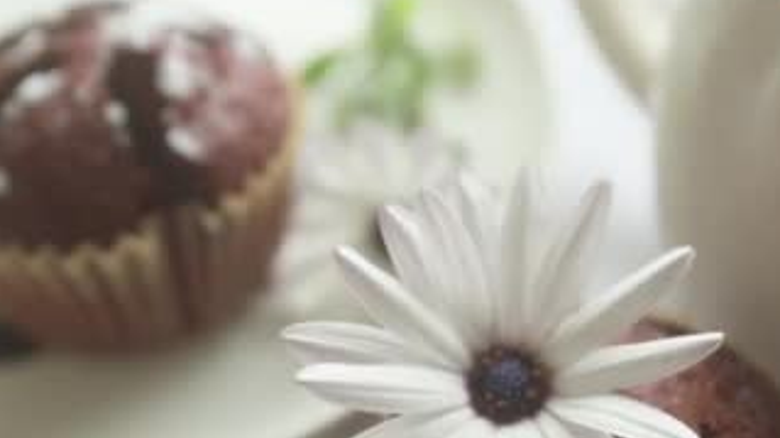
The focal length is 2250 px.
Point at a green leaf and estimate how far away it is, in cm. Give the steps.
Location: (390, 67)
Opposite edges: (311, 89), (473, 45)
Apparent size = √((473 − 311)² + (89 − 45)²) = 168 px
Real size ≈ 3.1 cm
Depth = focal length × real size / apparent size = 2250 × 3.1 / 168 = 41.5 cm
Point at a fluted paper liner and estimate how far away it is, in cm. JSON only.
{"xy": [143, 270], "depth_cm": 38.2}
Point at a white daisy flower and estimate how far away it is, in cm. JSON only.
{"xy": [500, 380], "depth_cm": 30.5}
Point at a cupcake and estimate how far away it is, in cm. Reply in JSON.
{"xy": [113, 172], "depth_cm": 37.5}
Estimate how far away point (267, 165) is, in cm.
39.2
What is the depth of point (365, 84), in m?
0.422
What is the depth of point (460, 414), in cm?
30.1
